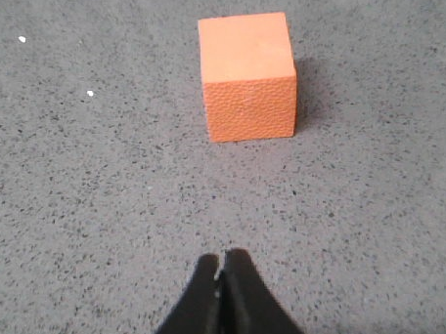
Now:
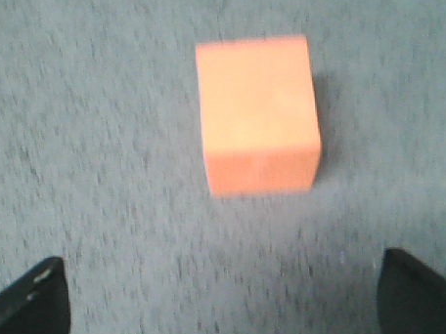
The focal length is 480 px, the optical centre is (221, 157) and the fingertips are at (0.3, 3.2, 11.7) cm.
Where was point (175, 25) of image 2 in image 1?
[183, 32]
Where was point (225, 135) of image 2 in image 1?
[220, 71]
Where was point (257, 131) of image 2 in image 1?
[245, 66]
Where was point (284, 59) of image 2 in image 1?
[267, 23]
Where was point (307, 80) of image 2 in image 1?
[285, 35]
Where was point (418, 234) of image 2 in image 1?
[385, 165]
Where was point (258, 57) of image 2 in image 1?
[247, 22]
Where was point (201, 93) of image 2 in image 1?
[202, 46]
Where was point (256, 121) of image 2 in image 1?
[244, 60]
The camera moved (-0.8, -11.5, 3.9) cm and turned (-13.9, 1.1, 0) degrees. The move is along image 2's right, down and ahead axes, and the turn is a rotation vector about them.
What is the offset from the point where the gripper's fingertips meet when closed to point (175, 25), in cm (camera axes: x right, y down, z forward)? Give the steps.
Same point in image 1: (183, 32)
Lens distortion: small
Without the rotation = (183, 32) rotated by (13.9, -1.1, 0) degrees = (169, -104)
Disparity in y = -104 − 25 = -129 px
Pixels from centre = -104 − 157 = -261 px
Depth = (focal length × move down − pixels from centre × move ahead) / disparity = (480 × (-11.5) − (-261) × 3.9) / (-129) = (-5520 − (-1017.9)) / (-129) = -4502.1 / (-129) = 34.9 cm
Right of the camera = (x − centre x) × depth / focal length = (175 − 221) × 34.9 / 480 = -3.3 cm
Down from the camera = (y − centre y) × depth / focal length = (25 − 157) × 34.9 / 480 = -9.6 cm
Offset = (right, down, depth) − fingertips = (-3.3, -9.6, 34.9) − (0.3, 3.2, 11.7) = (-3.6, -12.8, 23.2) cm
Between the fingers? no
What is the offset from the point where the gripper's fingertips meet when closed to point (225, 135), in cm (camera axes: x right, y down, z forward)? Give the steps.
Same point in image 1: (220, 71)
Lens distortion: small
Without the rotation = (220, 71) rotated by (13.9, -1.1, 0) degrees = (210, -57)
Disparity in y = -57 − 135 = -192 px
Pixels from centre = -57 − 157 = -214 px
Depth = (focal length × move down − pixels from centre × move ahead) / disparity = (480 × (-11.5) − (-214) × 3.9) / (-192) = (-5520 − (-834.6)) / (-192) = -4685.4 / (-192) = 24.4 cm
Right of the camera = (x − centre x) × depth / focal length = (225 − 221) × 24.4 / 480 = 0.2 cm
Down from the camera = (y − centre y) × depth / focal length = (135 − 157) × 24.4 / 480 = -1.1 cm
Offset = (right, down, depth) − fingertips = (0.2, -1.1, 24.4) − (0.3, 3.2, 11.7) = (-0.1, -4.3, 12.7) cm
Between the fingers? no
